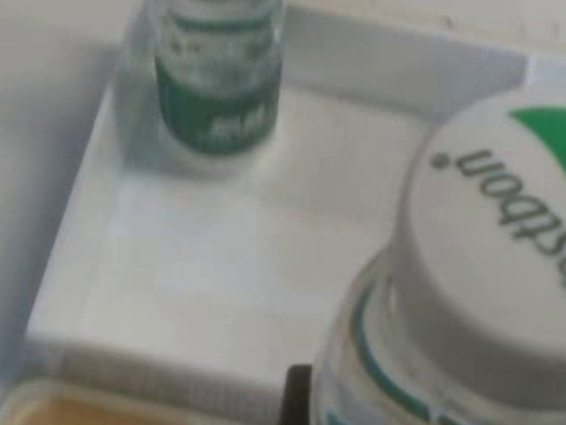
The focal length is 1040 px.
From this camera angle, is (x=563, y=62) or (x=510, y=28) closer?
(x=563, y=62)

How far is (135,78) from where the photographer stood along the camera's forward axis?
1.715ft

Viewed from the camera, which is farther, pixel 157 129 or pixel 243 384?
pixel 157 129

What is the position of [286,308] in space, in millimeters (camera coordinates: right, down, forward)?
(2, 50, 533)

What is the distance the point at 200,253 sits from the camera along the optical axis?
0.542 metres

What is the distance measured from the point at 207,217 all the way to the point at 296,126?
7.4 centimetres

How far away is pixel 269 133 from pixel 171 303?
10.1 cm

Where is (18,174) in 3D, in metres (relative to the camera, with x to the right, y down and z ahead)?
(-0.141, -0.020, 0.555)

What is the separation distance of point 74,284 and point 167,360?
0.071 metres

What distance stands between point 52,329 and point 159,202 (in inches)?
4.29

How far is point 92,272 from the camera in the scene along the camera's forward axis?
0.529 m

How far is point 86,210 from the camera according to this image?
19.31 inches

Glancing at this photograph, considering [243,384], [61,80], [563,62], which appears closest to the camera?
[243,384]

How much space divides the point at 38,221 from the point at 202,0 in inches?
7.11

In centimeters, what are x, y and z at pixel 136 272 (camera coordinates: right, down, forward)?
(-7.5, 3.1, 53.4)

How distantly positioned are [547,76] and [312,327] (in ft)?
0.573

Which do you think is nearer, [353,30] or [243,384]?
[243,384]

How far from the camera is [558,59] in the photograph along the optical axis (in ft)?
1.724

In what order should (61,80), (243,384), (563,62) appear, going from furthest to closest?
(61,80) → (563,62) → (243,384)

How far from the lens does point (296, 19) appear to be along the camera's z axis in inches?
21.18

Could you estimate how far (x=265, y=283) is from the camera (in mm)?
538

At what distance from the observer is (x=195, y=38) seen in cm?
43.6

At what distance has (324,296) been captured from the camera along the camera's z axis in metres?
0.537
